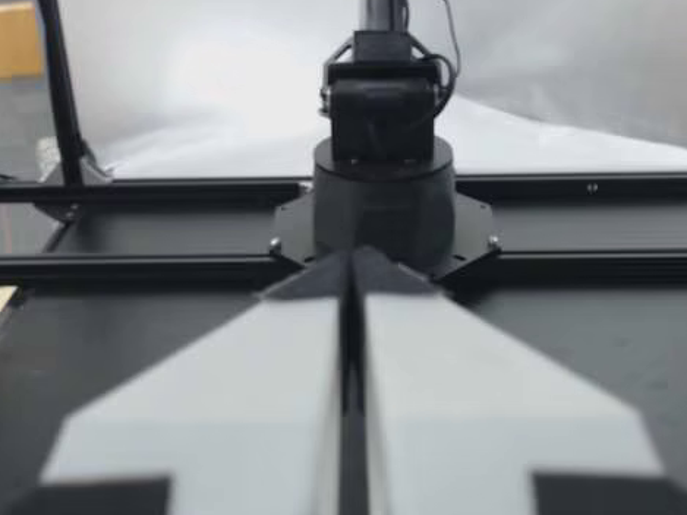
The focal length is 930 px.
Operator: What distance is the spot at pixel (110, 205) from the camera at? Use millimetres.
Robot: 916 millimetres
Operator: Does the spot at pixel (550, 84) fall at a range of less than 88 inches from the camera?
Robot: yes
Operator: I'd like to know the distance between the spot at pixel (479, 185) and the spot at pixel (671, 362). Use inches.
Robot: 12.3 inches
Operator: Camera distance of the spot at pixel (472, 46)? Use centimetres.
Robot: 105.5 centimetres
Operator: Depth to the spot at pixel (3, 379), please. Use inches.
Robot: 25.1 inches
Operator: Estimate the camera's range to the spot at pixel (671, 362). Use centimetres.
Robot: 64.0 centimetres
